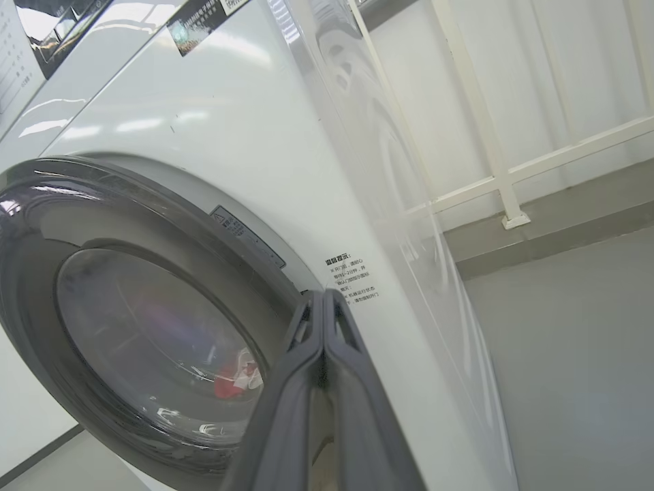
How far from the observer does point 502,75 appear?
1030 mm

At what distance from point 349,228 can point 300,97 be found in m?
0.10

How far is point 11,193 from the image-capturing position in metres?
0.28

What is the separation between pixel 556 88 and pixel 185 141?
1104 mm

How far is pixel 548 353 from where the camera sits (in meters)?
0.69

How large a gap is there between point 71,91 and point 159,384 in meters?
0.40

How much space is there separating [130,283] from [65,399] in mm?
206

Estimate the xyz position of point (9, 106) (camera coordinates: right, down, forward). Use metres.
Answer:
(-0.297, -0.131, 0.298)

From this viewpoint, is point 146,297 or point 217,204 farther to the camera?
point 146,297

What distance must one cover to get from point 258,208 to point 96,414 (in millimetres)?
414

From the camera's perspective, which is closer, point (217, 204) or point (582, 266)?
point (217, 204)

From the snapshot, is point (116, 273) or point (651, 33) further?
point (651, 33)

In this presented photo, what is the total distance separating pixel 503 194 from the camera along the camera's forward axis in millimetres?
1098

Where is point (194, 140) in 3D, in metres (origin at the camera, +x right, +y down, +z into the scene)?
(-0.104, -0.082, 0.261)

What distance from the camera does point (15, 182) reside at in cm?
26.7

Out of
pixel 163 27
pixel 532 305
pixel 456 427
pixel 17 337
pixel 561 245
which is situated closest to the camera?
pixel 163 27

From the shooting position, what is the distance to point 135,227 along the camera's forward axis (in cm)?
24.4

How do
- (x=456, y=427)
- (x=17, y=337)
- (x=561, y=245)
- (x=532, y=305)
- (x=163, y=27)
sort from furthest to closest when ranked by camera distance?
1. (x=561, y=245)
2. (x=532, y=305)
3. (x=17, y=337)
4. (x=456, y=427)
5. (x=163, y=27)

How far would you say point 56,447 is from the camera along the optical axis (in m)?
1.42

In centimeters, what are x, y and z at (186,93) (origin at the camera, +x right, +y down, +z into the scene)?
(-10.4, -11.2, 24.9)

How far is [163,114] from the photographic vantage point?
0.853 feet

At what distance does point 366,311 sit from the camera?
28.3 centimetres

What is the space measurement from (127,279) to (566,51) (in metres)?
1.22
